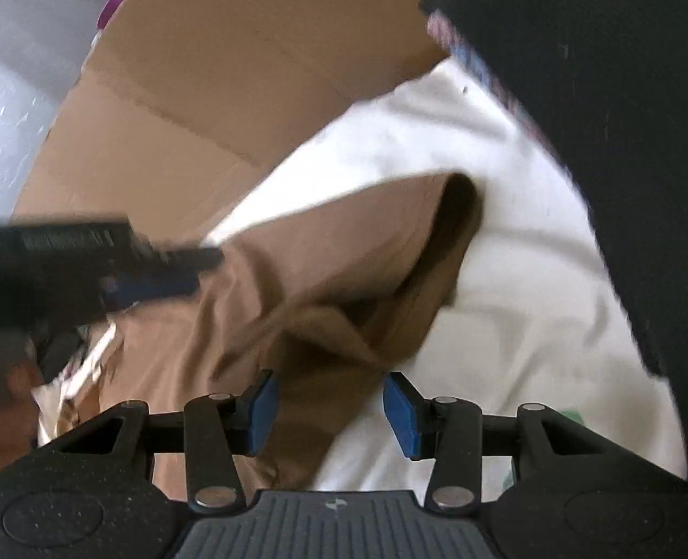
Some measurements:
Seen from the camera, the point at (544, 253) lies at a depth of 0.154 m.
In the depth comparison of the point at (463, 289) and the point at (59, 239), the closer one is the point at (59, 239).
Of the point at (369, 183) and the point at (343, 382), the camera is closer to the point at (343, 382).
How much farther the point at (214, 96) is than the point at (421, 251) from the camera: 0.126 m.
The point at (59, 239) lies at a distance from the point at (369, 183) of about 0.177 m.
